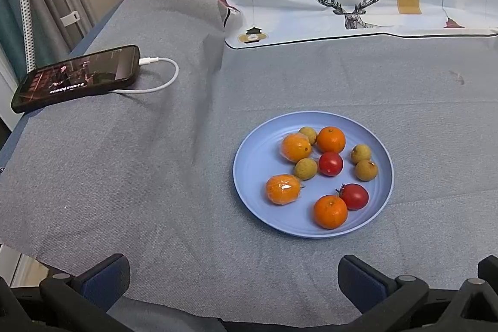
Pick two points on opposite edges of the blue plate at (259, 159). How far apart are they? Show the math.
Real span ≈ 19.8 cm
Opposite edges: (232, 175), (394, 175)
Span in the image = 394 - 232 = 162 px
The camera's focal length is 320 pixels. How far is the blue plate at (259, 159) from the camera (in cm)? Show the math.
Depth = focal length * real span / span in the image = 320 * 19.8 / 162 = 39.1 cm
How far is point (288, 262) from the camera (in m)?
0.336
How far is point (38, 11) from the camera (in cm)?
67.2
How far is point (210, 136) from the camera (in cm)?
45.2
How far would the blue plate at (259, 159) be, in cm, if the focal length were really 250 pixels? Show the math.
Depth = focal length * real span / span in the image = 250 * 19.8 / 162 = 30.6 cm
